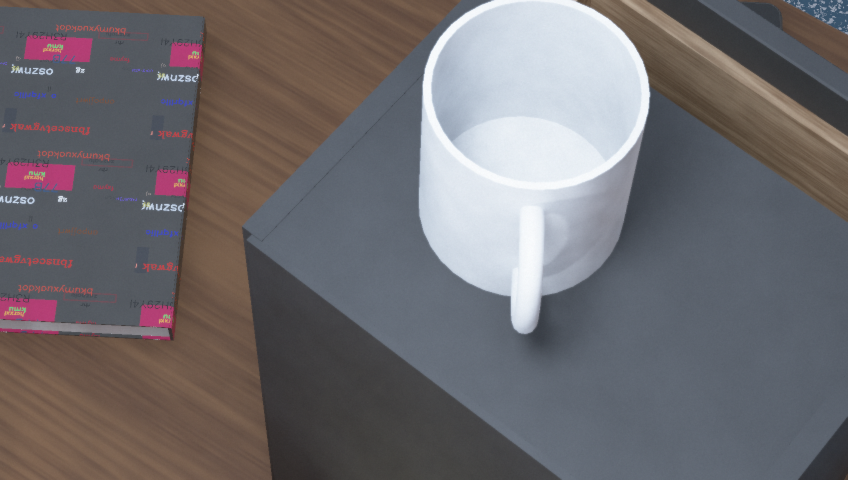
**Question:** Find the real distance, not the image one, between the mug at [535, 127] and the surface at [470, 319]. [m] Round it.
**Answer:** 0.10 m

**Question:** Find the real distance, not the image one, between the surface at [503, 477] and the surface at [771, 14]. [m] Round it.
**Answer:** 0.53 m

**Question:** Find the real distance, not the image one, between the surface at [151, 248] and the surface at [410, 307]. [m] Round it.
**Answer:** 0.38 m

**Question:** Find the real distance, not the image one, between the surface at [193, 99] and the surface at [685, 6]. [m] Round it.
**Answer:** 0.40 m

